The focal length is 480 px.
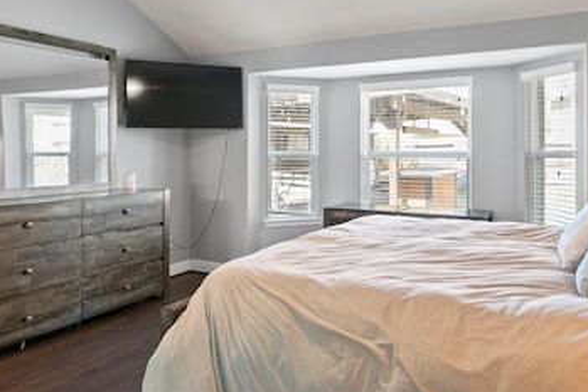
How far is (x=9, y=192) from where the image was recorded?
3751mm

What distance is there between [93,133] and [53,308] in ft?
5.00

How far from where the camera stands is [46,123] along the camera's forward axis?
3985 mm

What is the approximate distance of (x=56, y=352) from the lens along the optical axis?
340 centimetres

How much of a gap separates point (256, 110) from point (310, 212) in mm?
1300

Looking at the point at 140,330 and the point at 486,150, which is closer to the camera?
the point at 140,330

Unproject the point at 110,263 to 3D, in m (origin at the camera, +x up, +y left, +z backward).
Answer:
(-0.51, 1.41, -3.97)

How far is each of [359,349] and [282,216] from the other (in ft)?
12.7

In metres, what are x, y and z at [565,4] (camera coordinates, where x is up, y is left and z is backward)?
(1.43, -2.03, -3.28)

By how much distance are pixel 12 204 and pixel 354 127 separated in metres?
3.26

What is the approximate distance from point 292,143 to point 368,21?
5.81 feet

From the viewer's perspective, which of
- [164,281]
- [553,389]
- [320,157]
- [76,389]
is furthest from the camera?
[320,157]

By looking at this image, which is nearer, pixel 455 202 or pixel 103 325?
pixel 103 325

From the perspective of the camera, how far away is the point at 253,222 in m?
5.24

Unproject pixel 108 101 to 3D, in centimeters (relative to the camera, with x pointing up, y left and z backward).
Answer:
(88, 166, -446)

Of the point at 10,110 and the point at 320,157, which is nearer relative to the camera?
the point at 10,110

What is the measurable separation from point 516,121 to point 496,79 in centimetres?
46

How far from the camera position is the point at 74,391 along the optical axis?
9.44ft

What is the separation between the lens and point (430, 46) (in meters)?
3.99

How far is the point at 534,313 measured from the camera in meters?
1.41

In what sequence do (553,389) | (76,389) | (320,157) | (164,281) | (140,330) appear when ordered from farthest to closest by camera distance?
(320,157), (164,281), (140,330), (76,389), (553,389)

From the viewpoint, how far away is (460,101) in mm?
4701

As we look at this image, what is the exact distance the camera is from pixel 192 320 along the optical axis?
1.94 metres
